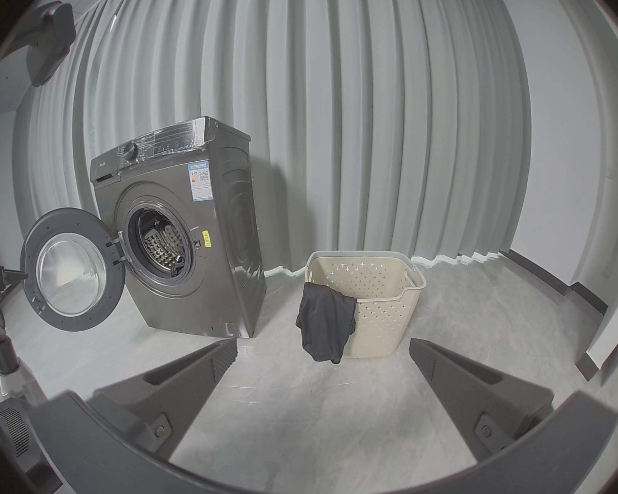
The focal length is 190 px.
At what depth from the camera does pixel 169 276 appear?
65.9cm

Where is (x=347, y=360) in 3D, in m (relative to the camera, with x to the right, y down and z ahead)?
(0.147, 0.447, 0.651)

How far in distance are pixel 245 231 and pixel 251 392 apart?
2.025ft

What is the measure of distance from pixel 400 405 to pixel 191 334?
92.5cm

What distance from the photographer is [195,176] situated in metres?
0.476

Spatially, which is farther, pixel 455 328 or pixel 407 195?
pixel 407 195

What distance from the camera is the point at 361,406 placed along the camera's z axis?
18.70 inches

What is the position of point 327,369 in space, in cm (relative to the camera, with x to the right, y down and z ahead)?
(6.7, 46.4, 62.3)

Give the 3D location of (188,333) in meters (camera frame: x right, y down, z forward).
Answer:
(-0.578, 0.410, 0.751)

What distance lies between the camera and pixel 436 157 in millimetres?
980

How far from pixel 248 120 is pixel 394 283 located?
1.098 metres

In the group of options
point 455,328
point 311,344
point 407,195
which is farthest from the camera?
point 407,195

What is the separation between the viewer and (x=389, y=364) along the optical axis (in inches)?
23.89

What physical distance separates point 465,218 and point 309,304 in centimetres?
136.6

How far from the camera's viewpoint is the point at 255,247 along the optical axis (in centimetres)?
91.5

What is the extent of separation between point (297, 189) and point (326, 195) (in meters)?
0.176

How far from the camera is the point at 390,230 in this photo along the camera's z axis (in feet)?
3.848

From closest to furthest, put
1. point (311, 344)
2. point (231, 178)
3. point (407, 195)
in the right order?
point (311, 344)
point (231, 178)
point (407, 195)

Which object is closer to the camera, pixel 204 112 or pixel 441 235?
pixel 204 112

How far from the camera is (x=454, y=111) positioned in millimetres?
810

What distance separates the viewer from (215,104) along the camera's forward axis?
0.809 m

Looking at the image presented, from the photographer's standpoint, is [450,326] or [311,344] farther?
[450,326]

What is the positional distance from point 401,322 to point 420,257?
36.93 inches
